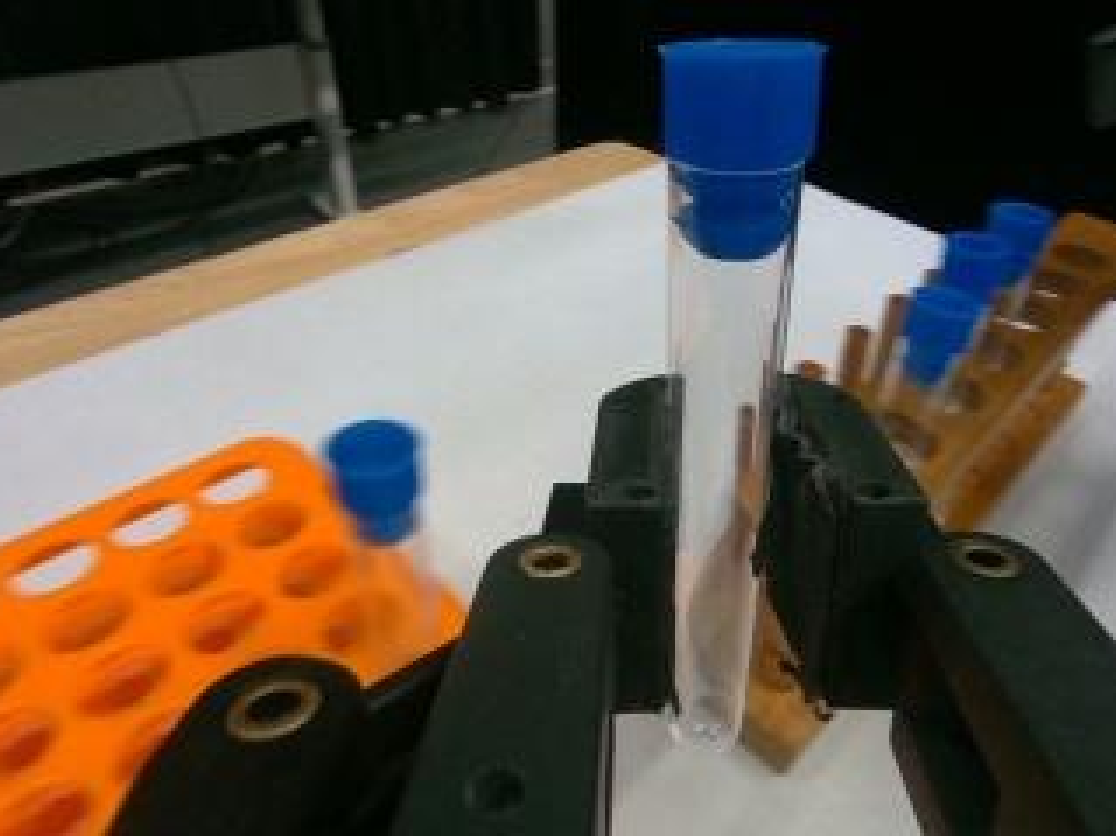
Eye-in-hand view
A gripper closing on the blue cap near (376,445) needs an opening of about 13 millimeters.
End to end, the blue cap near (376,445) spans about 22 millimeters.
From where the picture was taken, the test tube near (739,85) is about 59 millimeters away.
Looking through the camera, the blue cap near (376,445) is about 132 millimeters away.
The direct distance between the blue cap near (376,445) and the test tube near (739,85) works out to 97 millimeters.
